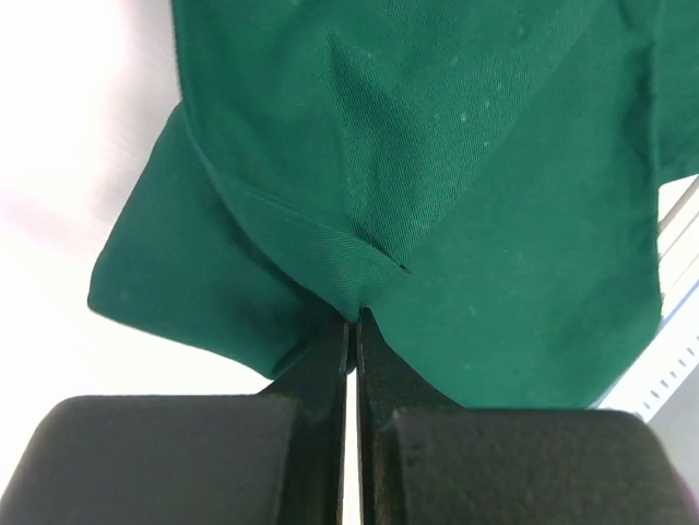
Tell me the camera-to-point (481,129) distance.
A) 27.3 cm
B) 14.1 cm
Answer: B) 14.1 cm
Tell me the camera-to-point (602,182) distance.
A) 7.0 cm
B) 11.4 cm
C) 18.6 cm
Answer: C) 18.6 cm
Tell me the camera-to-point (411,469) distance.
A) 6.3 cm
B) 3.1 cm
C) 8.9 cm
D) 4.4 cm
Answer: B) 3.1 cm
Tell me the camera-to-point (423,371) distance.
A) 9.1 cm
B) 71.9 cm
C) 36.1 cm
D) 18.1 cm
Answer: D) 18.1 cm
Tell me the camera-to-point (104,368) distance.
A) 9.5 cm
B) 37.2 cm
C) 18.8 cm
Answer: C) 18.8 cm
